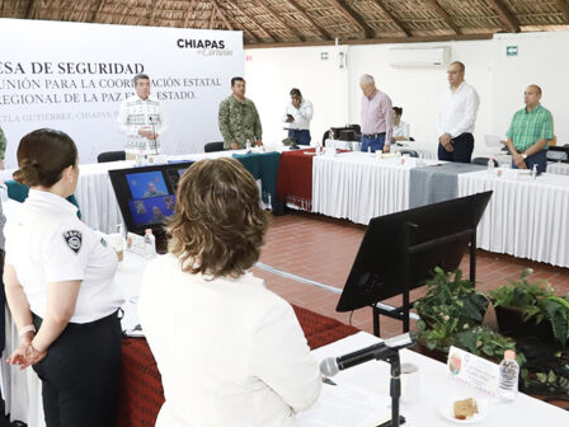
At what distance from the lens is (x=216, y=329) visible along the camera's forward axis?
143 cm

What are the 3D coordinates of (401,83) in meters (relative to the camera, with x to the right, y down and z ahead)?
(2.41, -2.63, 12.31)

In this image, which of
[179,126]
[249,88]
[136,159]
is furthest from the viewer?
[249,88]

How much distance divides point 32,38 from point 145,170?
6161 mm

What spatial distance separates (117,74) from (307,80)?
18.3 ft

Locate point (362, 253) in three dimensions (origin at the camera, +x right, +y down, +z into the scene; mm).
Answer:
(344, 168, 2632)

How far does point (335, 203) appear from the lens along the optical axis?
7.63 m

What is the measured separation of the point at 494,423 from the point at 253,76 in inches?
589

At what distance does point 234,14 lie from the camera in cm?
1462

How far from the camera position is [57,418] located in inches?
94.1

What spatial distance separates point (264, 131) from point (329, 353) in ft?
45.5

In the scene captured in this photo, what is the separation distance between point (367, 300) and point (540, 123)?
4.31 m

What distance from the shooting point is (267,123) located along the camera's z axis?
625 inches

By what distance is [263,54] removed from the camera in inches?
610

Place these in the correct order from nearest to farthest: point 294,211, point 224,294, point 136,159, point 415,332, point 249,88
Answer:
point 224,294 < point 415,332 < point 136,159 < point 294,211 < point 249,88

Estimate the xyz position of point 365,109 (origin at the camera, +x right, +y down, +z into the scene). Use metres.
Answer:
(1.18, -1.47, 8.76)

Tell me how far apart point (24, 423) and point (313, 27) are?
1146 centimetres

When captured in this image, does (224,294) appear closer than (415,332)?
Yes

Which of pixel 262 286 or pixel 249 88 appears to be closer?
pixel 262 286

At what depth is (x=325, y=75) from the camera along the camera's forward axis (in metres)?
13.9

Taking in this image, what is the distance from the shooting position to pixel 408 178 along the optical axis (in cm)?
660

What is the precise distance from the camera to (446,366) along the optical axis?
2123 mm

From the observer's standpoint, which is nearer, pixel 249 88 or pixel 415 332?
pixel 415 332
